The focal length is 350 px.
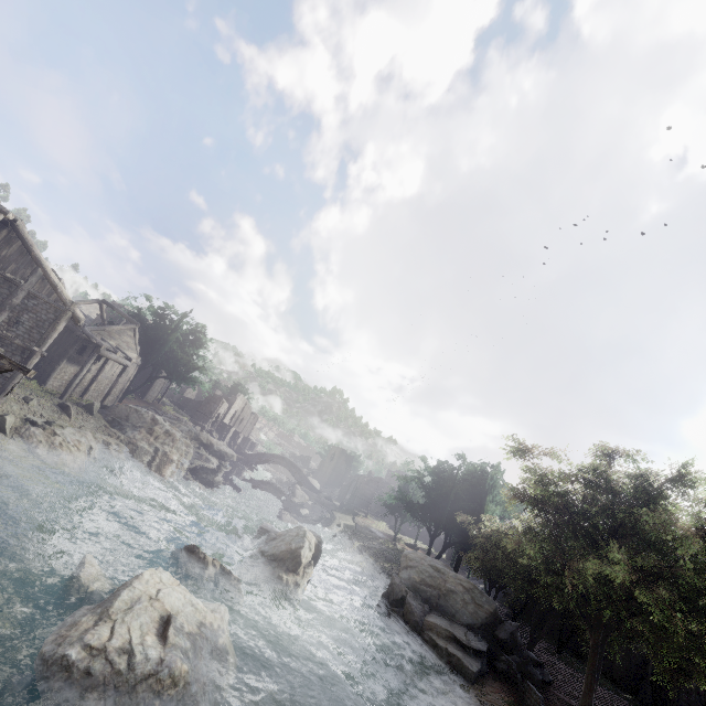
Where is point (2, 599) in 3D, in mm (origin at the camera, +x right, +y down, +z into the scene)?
(-9829, 6919, 9906)

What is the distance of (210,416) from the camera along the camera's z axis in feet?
196

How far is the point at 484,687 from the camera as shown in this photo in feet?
54.1

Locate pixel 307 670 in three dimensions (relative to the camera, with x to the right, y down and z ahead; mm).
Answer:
(-1834, 12704, 14141)

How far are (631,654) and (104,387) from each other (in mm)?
51475

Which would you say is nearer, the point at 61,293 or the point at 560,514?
the point at 560,514

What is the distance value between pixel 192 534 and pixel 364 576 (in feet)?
46.7

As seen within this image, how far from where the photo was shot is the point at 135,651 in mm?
8367

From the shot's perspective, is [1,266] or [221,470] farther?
[221,470]

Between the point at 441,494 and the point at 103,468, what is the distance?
29.0 m

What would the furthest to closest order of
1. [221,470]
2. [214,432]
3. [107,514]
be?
[214,432], [221,470], [107,514]

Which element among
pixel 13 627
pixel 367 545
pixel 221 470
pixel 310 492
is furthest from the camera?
pixel 310 492

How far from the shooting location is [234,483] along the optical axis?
139ft

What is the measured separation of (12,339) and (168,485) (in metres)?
15.1

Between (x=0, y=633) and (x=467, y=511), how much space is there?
110 ft

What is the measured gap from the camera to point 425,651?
18.7m

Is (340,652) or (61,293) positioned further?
(61,293)

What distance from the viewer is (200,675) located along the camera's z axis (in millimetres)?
9438

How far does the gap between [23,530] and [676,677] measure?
33310 millimetres

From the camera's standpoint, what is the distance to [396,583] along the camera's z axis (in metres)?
23.0

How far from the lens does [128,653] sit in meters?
8.25

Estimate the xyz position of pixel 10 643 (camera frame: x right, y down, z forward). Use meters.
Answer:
(-8.54, 7.24, 8.80)

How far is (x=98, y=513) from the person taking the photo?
698 inches
